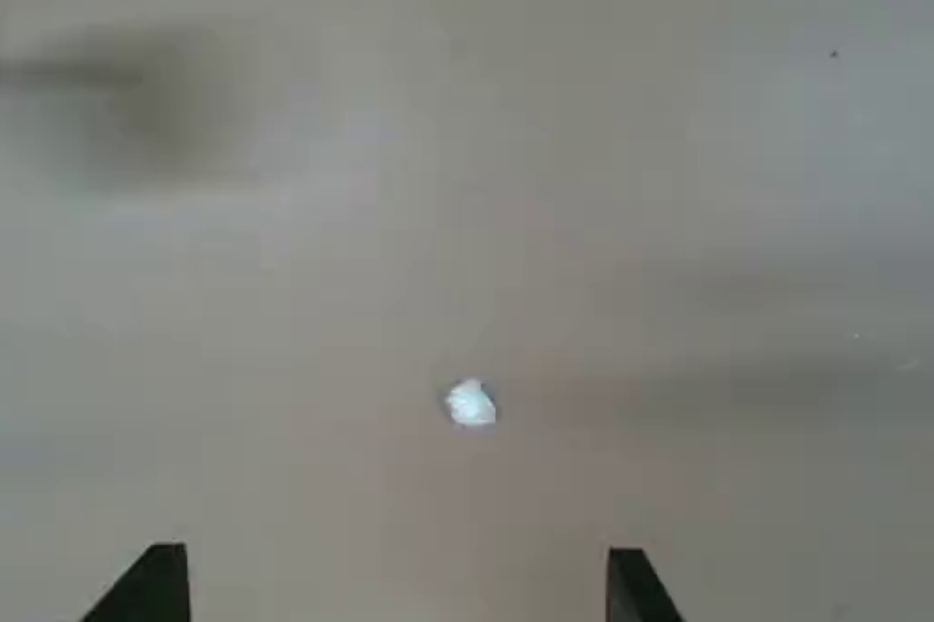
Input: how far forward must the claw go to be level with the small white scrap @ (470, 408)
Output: about 36.2 cm
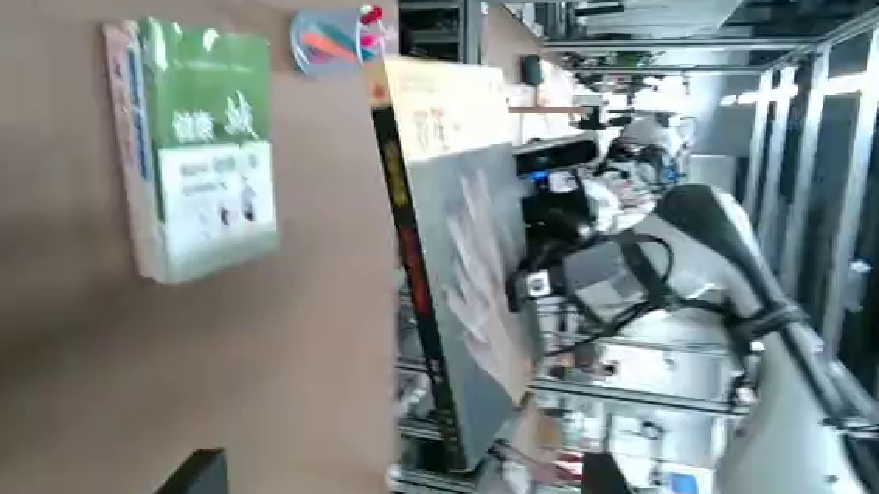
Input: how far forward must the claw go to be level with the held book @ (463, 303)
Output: about 22.5 cm
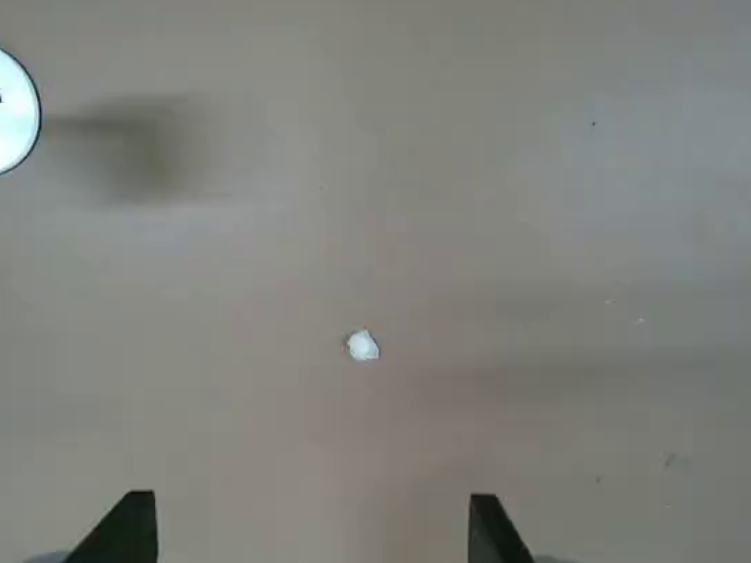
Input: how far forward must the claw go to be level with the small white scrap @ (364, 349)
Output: about 44.8 cm
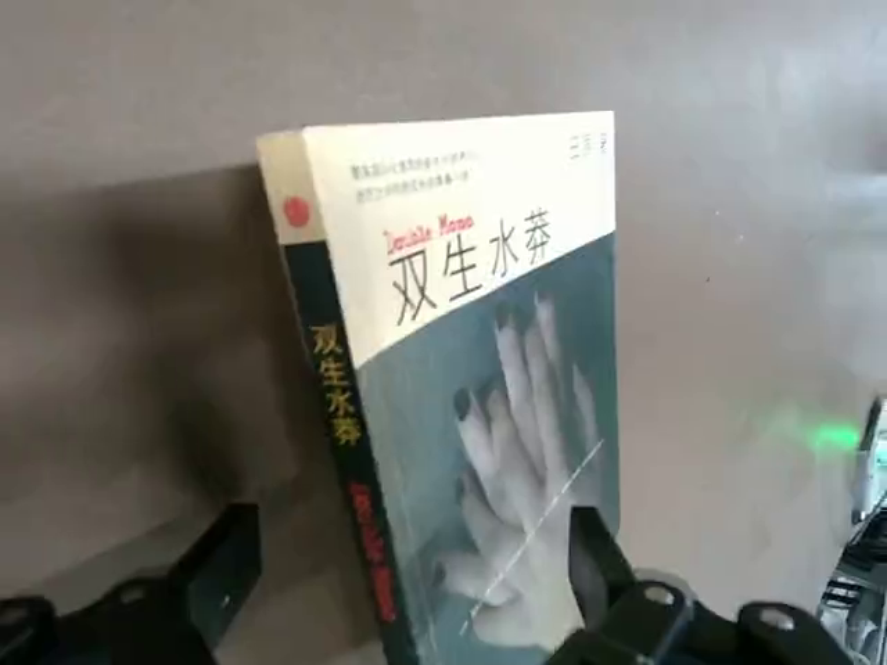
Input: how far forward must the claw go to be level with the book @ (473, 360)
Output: about 0.7 cm
